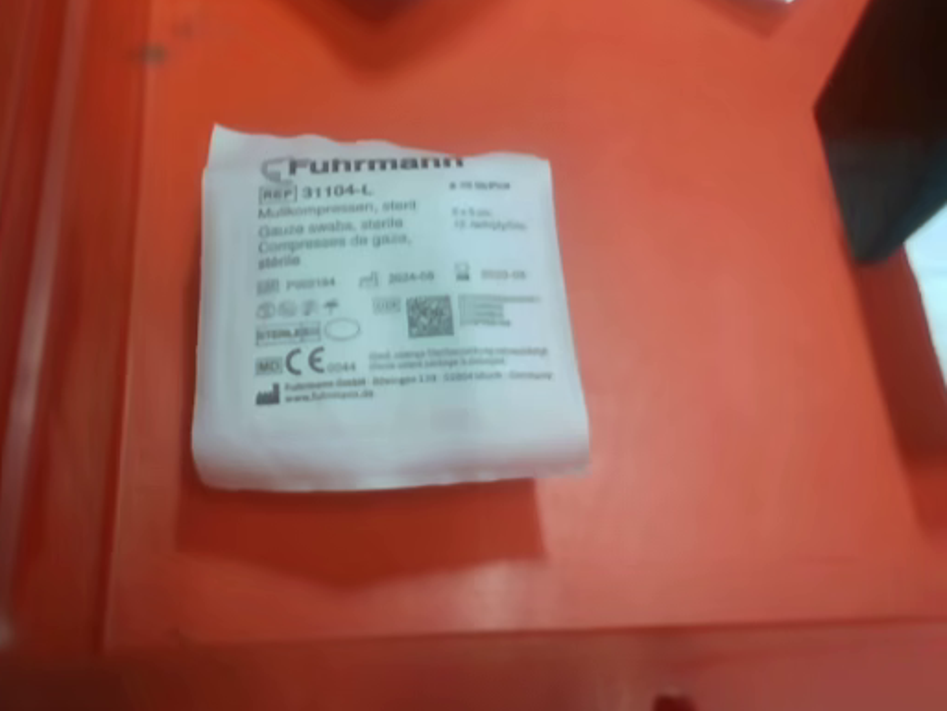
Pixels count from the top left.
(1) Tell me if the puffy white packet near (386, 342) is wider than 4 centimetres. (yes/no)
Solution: Yes.
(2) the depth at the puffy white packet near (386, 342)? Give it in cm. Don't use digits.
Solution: Twenty-one centimetres.
